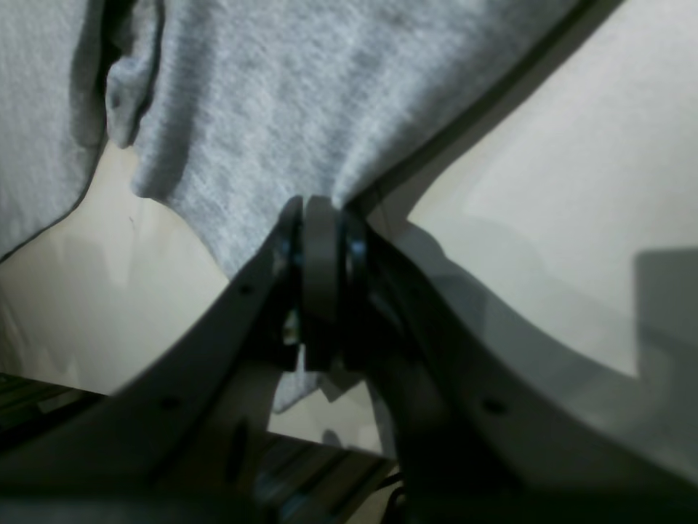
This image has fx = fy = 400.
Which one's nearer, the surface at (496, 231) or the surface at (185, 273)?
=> The surface at (496, 231)
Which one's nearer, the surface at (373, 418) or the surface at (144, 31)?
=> The surface at (373, 418)
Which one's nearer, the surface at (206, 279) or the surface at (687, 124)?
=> The surface at (687, 124)
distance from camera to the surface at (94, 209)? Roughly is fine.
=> About 23 cm
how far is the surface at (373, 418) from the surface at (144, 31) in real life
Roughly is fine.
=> About 18 cm
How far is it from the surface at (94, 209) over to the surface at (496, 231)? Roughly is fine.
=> About 23 cm
